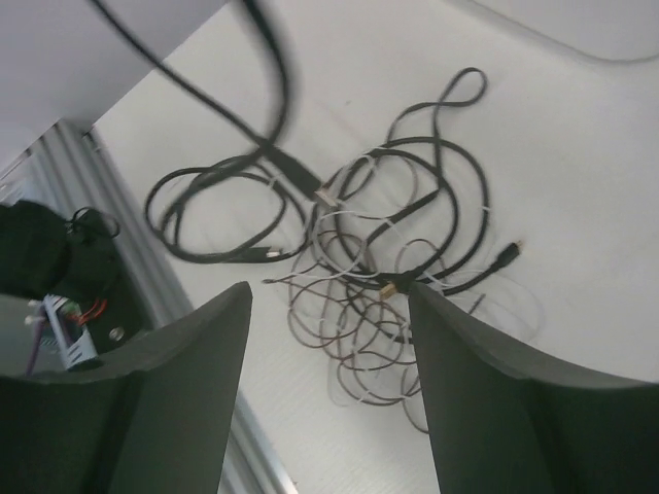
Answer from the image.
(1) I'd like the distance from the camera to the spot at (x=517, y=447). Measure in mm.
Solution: 65 millimeters
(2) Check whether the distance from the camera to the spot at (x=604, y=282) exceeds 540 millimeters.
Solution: no
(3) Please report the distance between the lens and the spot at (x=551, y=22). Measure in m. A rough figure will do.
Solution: 0.39 meters
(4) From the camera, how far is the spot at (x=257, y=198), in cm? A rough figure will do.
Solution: 44 centimeters
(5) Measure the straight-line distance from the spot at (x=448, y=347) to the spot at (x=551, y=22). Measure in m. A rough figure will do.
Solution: 0.42 meters
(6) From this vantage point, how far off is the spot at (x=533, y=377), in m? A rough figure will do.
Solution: 0.07 meters
